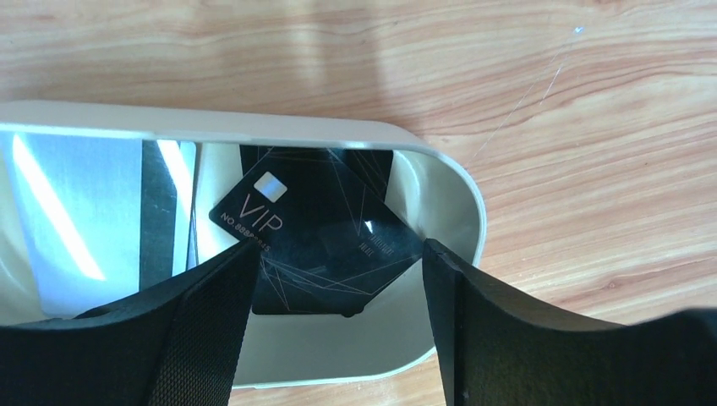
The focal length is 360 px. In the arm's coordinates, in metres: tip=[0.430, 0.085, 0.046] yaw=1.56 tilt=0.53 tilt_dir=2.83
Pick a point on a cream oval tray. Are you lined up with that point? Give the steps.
Cream oval tray: at (461, 199)
Where the gripper would land: (336, 236)
Offset right in the picture ≈ 0.046 m
Offset up in the picture ≈ 0.022 m
Picture right, in the arm's axes = (cos(yaw), sin(yaw)) = (cos(1.56), sin(1.56)) = (0.011, 1.000)
Picture up, in the arm's axes = (-sin(yaw), cos(yaw)) = (-1.000, 0.011)
Move = offset right × picture right + offset up × picture up = 0.046 × (0.011, 1.000) + 0.022 × (-1.000, 0.011) = (-0.021, 0.046) m
Target = tip + move = (0.430, 0.085) + (-0.021, 0.046) = (0.409, 0.131) m
Distance to move = √((-0.021)² + 0.046²) = 0.051 m
Lined up (within 0.02 m)? 0.051 ≥ 0.02, so no
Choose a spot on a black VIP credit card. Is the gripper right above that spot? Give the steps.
Black VIP credit card: at (315, 241)
Where the gripper would land: (336, 236)
Offset right in the picture ≈ -0.009 m
Offset up in the picture ≈ -0.002 m
Picture right, in the arm's axes = (cos(yaw), sin(yaw)) = (cos(1.56), sin(1.56)) = (0.011, 1.000)
Picture up, in the arm's axes = (-sin(yaw), cos(yaw)) = (-1.000, 0.011)
Move = offset right × picture right + offset up × picture up = -0.009 × (0.011, 1.000) + (-0.002) × (-1.000, 0.011) = (0.002, -0.009) m
Target = tip + move = (0.430, 0.085) + (0.002, -0.009) = (0.432, 0.076) m
Distance to move = √(0.002² + (-0.009)²) = 0.009 m
Lined up (within 0.02 m)? 0.009 < 0.02, so yes
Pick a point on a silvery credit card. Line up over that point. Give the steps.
Silvery credit card: at (77, 216)
Where the gripper would land: (336, 236)
Offset right in the picture ≈ -0.099 m
Offset up in the picture ≈ 0.017 m
Picture right, in the arm's axes = (cos(yaw), sin(yaw)) = (cos(1.56), sin(1.56)) = (0.011, 1.000)
Picture up, in the arm's axes = (-sin(yaw), cos(yaw)) = (-1.000, 0.011)
Move = offset right × picture right + offset up × picture up = -0.099 × (0.011, 1.000) + 0.017 × (-1.000, 0.011) = (-0.018, -0.099) m
Target = tip + move = (0.430, 0.085) + (-0.018, -0.099) = (0.412, -0.014) m
Distance to move = √((-0.018)² + (-0.099)²) = 0.101 m
Already lined up (within 0.02 m)? 0.101 ≥ 0.02, so no
